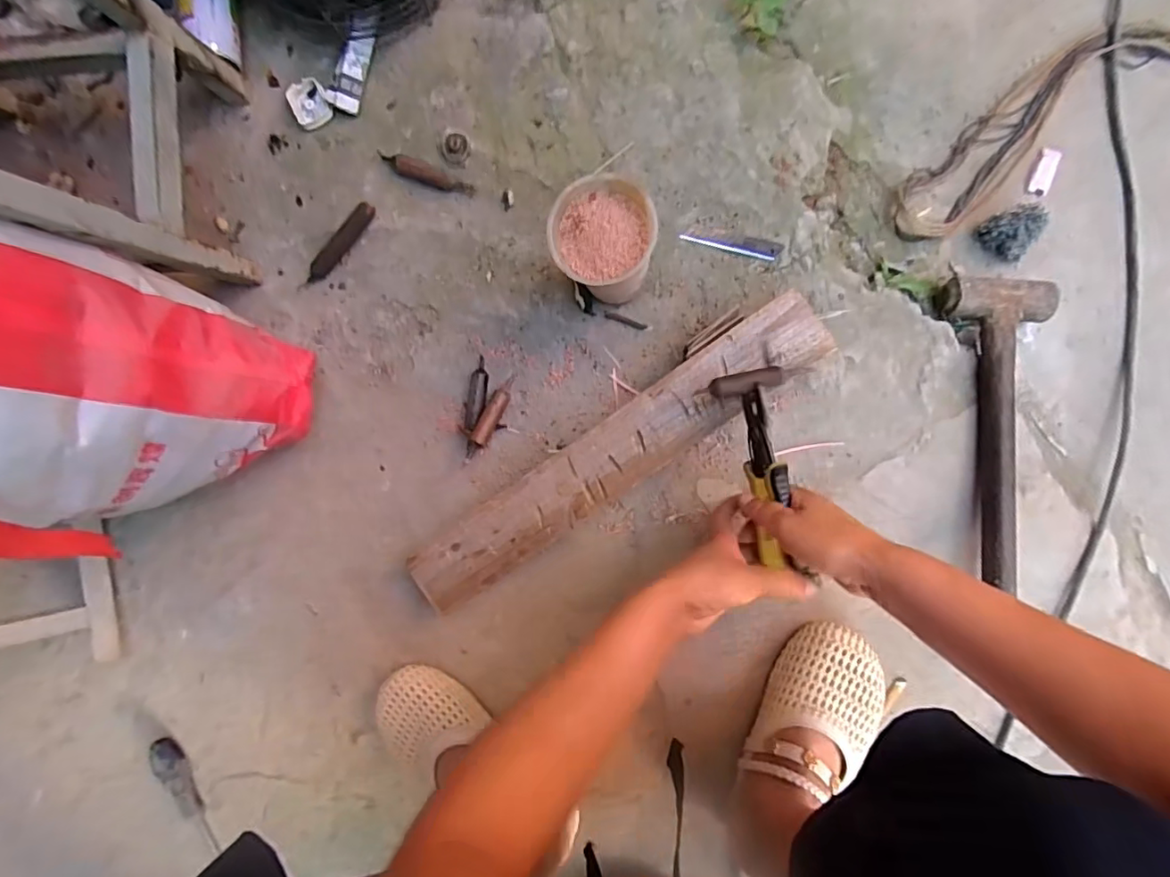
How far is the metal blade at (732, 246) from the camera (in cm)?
56.9
